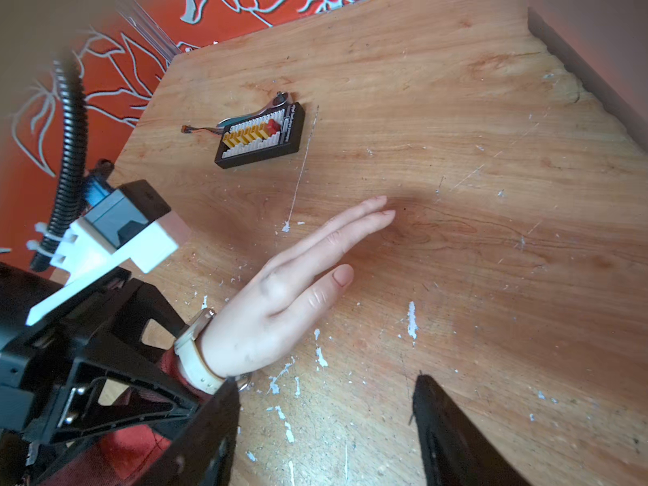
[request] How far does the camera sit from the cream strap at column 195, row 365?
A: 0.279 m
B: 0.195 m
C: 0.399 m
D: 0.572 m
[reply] B
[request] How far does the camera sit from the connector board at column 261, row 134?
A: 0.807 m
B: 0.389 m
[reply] B
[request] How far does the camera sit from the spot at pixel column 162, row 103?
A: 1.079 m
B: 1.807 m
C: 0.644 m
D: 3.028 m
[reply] C
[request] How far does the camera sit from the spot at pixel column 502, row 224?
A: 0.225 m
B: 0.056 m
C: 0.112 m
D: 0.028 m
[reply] A
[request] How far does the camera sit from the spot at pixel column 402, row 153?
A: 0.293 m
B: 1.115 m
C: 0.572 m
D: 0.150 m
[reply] A
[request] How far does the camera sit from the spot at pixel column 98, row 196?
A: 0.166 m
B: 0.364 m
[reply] A
